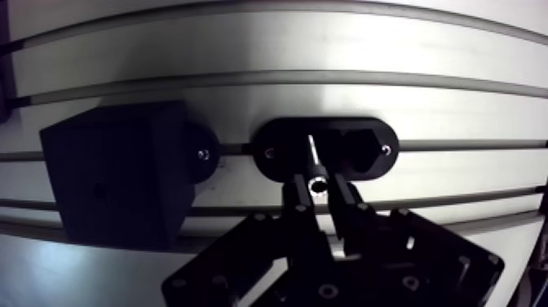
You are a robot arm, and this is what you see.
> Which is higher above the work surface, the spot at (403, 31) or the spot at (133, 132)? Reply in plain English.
Of the spot at (403, 31) and the spot at (133, 132), the spot at (133, 132) is higher.
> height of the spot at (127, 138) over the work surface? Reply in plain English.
Measured up from the work surface, the spot at (127, 138) is at 2.7 inches.
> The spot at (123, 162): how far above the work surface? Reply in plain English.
The spot at (123, 162) is 2.7 inches above the work surface.
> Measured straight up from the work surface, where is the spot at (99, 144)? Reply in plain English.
The spot at (99, 144) is 2.7 inches above the work surface.
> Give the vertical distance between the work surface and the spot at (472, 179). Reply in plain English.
Measured up from the work surface, the spot at (472, 179) is at 0.0 inches.
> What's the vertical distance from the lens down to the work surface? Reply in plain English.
The lens's height over the work surface is 8.3 inches.
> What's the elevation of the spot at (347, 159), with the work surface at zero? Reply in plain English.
Measured up from the work surface, the spot at (347, 159) is at 1.1 inches.
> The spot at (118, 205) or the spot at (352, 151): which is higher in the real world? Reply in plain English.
The one that's higher is the spot at (118, 205).
